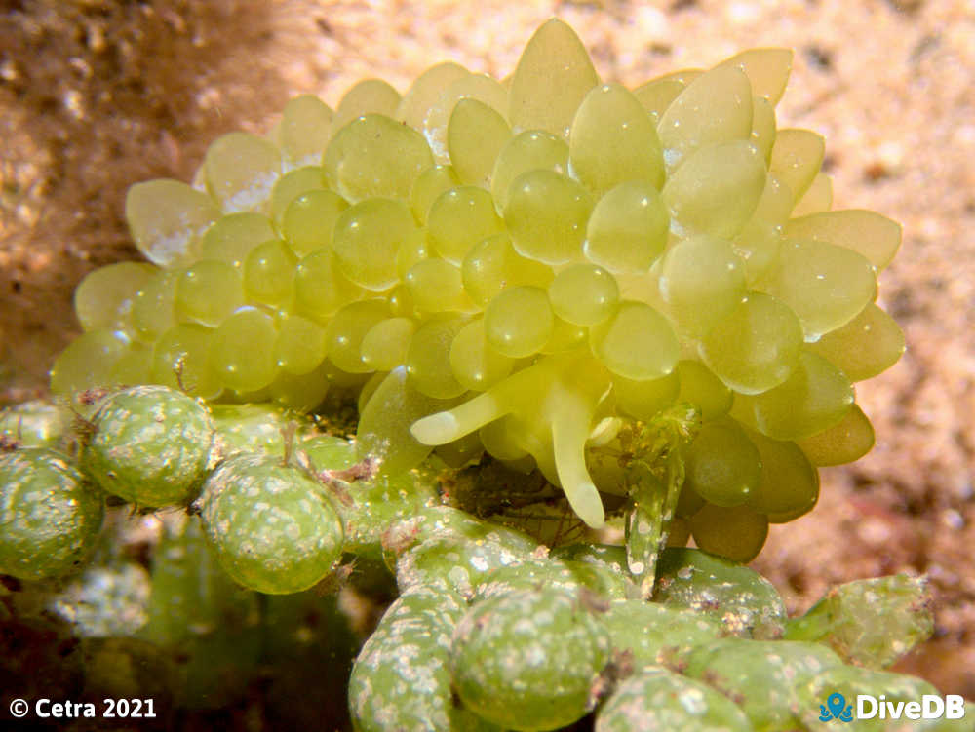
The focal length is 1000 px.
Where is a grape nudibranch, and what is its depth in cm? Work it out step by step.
Location: (520, 277)
Endpoints: (98, 271), (894, 324)
Size in the image = √((894 − 98)² + (324 − 271)²) = 798 px
Actual size ≈ 2.5 cm
Distance = focal length × actual size / size in the image = 1000 × 2.5 / 798 = 3.1 cm
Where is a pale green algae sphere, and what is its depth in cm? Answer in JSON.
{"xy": [269, 523], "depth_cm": 2.7}
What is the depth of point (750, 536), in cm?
3.4
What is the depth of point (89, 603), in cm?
3.8
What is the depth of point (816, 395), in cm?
3.0
